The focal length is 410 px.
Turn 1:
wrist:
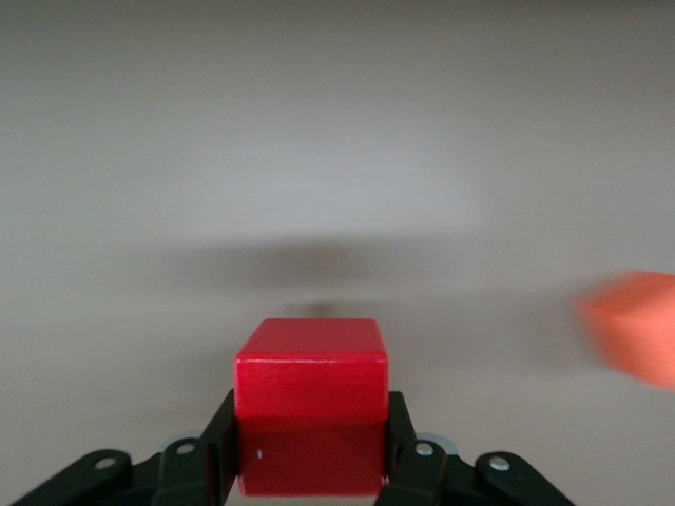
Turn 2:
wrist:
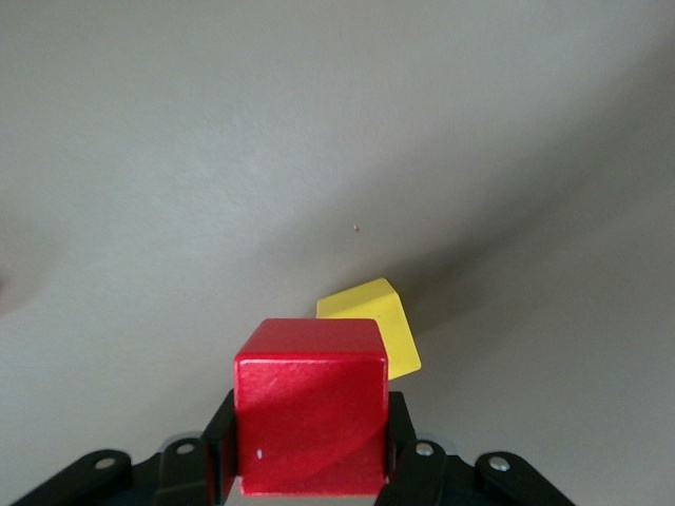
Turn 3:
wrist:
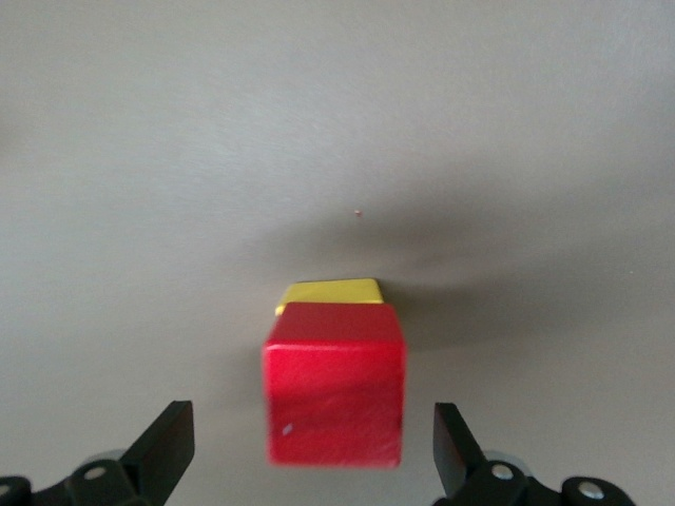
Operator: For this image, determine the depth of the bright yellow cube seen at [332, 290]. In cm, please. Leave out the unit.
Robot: 22.7
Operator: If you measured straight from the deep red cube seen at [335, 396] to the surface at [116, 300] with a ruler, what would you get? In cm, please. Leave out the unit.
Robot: 16.6
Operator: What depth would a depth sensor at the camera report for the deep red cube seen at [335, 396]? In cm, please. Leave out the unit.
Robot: 14.7
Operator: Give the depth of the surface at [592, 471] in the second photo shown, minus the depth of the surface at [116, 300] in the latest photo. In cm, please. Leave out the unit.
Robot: 7.1
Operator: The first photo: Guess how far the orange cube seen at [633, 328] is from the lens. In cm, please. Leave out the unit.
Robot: 23.5
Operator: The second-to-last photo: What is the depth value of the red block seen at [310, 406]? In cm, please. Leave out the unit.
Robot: 13.4
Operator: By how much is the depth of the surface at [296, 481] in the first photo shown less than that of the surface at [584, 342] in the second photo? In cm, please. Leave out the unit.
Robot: 16.7
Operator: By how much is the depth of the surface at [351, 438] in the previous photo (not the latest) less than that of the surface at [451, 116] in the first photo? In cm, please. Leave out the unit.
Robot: 13.3
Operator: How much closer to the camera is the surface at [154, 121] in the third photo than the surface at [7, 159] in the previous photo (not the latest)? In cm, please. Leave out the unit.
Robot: 3.8
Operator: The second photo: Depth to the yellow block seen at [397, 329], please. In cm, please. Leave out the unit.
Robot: 24.1
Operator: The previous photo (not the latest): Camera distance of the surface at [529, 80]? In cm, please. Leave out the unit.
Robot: 27.2
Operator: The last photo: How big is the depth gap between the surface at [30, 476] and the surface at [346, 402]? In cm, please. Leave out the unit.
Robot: 11.7
